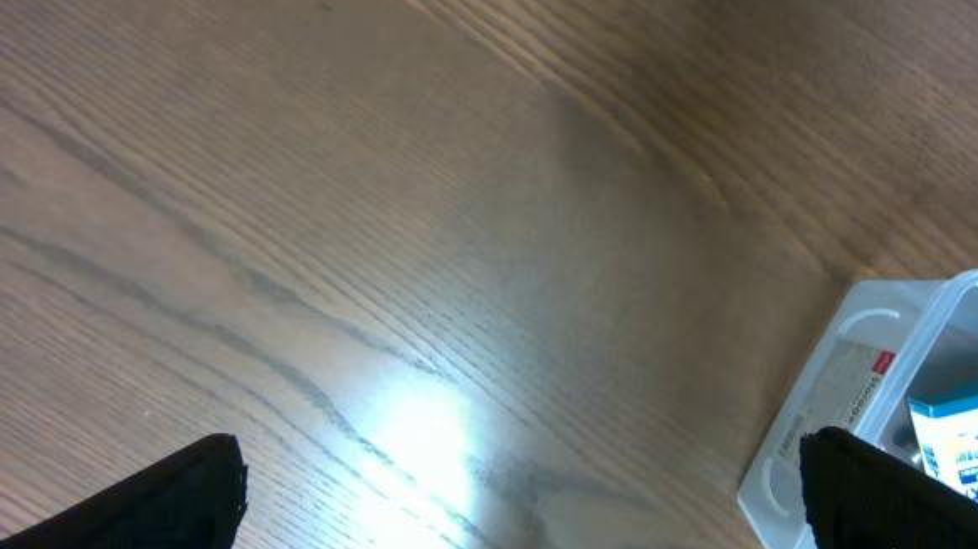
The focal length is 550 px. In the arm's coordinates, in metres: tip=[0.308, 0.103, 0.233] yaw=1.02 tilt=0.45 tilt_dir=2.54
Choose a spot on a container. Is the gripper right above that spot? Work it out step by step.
Container: at (968, 328)
Going straight down, the gripper lands at: (528, 315)
Offset right in the picture: about 0.274 m
Offset up in the picture: about -0.003 m
Picture right, in the arm's axes = (cos(yaw), sin(yaw)) = (cos(1.02), sin(1.02)) = (0.523, 0.852)
Picture up, in the arm's axes = (-sin(yaw), cos(yaw)) = (-0.852, 0.523)
Move = offset right * picture right + offset up * picture up = 0.274 * (0.523, 0.852) + (-0.003) * (-0.852, 0.523) = (0.146, 0.232) m
New position = tip + move = (0.308, 0.103) + (0.146, 0.232) = (0.454, 0.335) m
Distance to move = sqrt(0.146^2 + 0.232^2) = 0.274 m
Lined up (within 0.02 m)? 0.274 >= 0.02, so no
